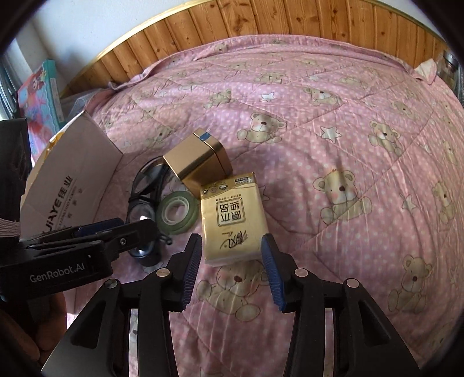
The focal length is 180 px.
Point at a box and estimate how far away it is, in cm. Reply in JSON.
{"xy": [200, 161], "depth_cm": 16.1}
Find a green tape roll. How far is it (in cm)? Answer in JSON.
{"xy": [168, 225], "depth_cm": 17.7}
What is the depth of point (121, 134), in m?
0.343
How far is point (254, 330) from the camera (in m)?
0.112
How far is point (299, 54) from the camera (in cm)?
34.8
